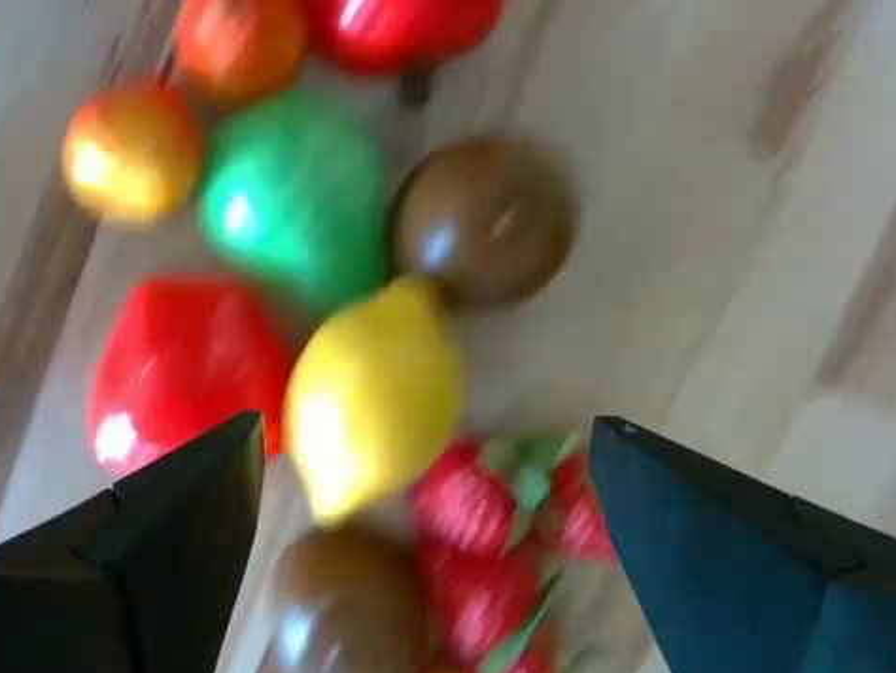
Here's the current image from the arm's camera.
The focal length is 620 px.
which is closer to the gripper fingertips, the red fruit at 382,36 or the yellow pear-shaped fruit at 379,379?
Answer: The yellow pear-shaped fruit.
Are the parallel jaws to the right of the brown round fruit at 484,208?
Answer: Nope.
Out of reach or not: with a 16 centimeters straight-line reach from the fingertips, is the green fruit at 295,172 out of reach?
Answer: Nope.
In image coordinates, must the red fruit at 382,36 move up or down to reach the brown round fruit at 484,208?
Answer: Down.
